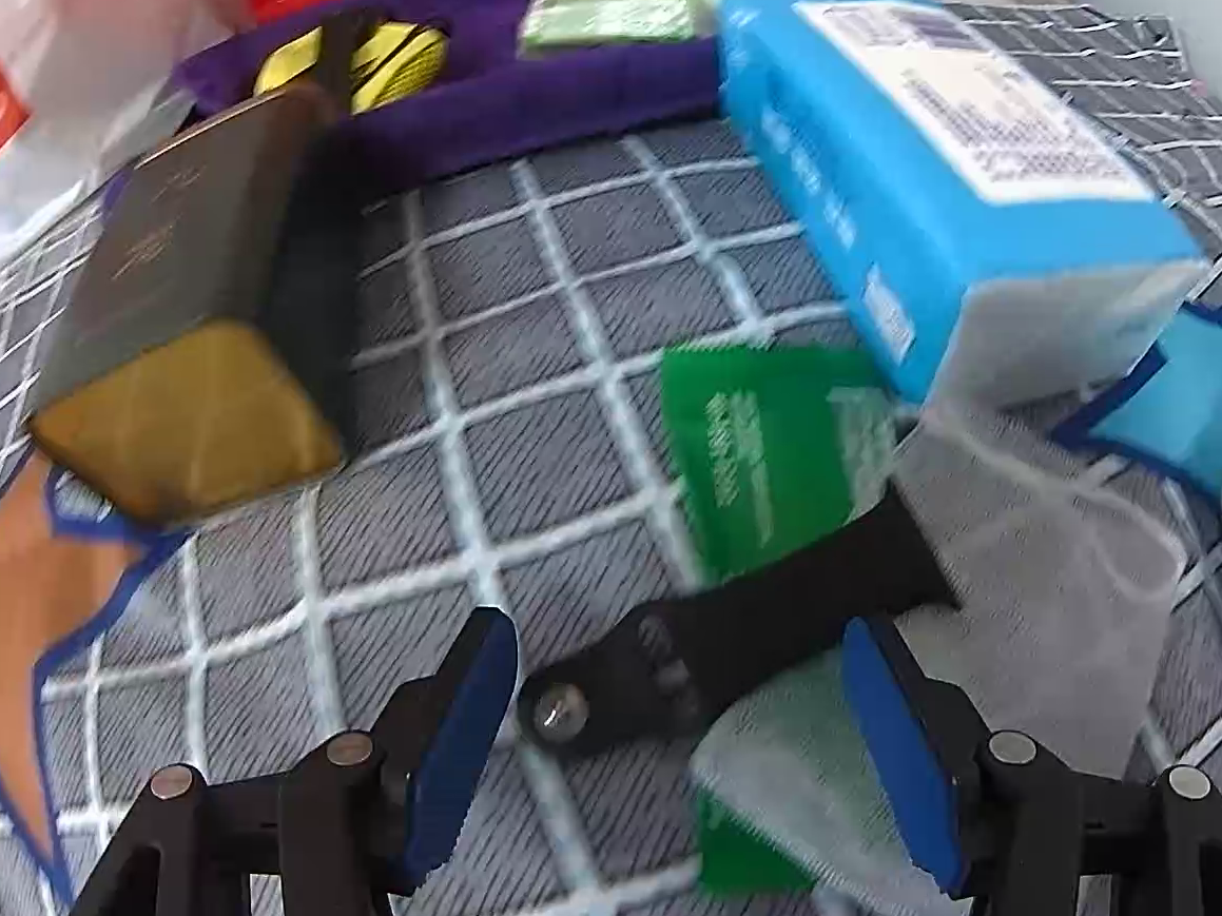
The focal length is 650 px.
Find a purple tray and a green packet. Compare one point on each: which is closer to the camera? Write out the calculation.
Purple tray: pixel (502, 103), depth ≈ 19.8 cm
Green packet: pixel (765, 451), depth ≈ 15.1 cm
Compare the depths: 15.1 < 19.8
Answer: green packet
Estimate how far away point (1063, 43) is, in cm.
31.7
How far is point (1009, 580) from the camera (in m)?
0.132
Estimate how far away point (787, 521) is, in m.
0.142
